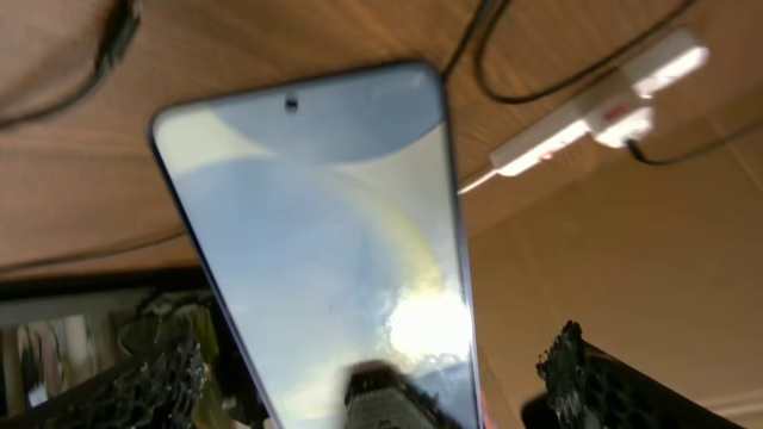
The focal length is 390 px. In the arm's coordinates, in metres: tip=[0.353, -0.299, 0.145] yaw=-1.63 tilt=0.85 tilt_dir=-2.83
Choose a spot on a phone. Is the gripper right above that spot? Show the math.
Phone: at (305, 165)
Going straight down, the gripper lands at: (336, 240)
Error right in the image ≈ -0.001 m
Error up in the image ≈ 0.015 m
Image right, in the arm's axes = (cos(yaw), sin(yaw)) = (cos(-1.63), sin(-1.63)) = (-0.059, -0.998)
Image up, in the arm's axes = (-sin(yaw), cos(yaw)) = (0.998, -0.059)
Move = error right · image right + error up · image up = -0.001 · (-0.059, -0.998) + 0.015 · (0.998, -0.059) = (0.015, 0.000) m
Goal = tip + move = (0.353, -0.299) + (0.015, 0.000) = (0.368, -0.299) m
Length of the move = √(0.015² + 0.000²) = 0.015 m
Lined up (within 0.02 m)? 0.015 < 0.02, so yes
